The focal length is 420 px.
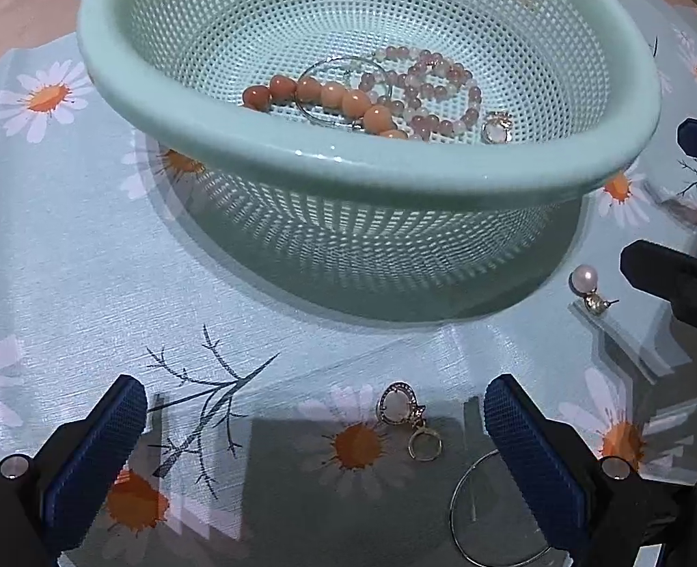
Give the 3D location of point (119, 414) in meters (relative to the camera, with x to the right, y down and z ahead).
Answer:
(-0.058, 0.035, 0.094)

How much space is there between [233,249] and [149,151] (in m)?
0.061

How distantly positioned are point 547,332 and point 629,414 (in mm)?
52

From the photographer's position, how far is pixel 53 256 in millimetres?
134

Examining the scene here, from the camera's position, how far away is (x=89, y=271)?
135 mm

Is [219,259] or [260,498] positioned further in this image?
[219,259]

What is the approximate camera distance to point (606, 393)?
0.139 metres

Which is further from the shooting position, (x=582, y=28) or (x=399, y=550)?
(x=582, y=28)

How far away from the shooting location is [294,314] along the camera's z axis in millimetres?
143

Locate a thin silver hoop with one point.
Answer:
[503,513]

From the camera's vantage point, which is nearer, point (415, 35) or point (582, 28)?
point (582, 28)

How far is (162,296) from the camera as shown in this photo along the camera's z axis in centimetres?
13.7

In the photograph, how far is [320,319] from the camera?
0.143 metres

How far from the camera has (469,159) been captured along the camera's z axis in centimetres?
7.6

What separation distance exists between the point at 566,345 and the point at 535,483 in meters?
0.079

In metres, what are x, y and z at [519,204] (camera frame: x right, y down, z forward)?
(0.036, -0.016, 0.081)

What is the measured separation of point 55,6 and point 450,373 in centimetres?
33.9

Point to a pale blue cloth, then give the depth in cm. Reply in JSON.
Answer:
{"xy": [55, 281], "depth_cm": 13.1}

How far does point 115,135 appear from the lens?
0.158m
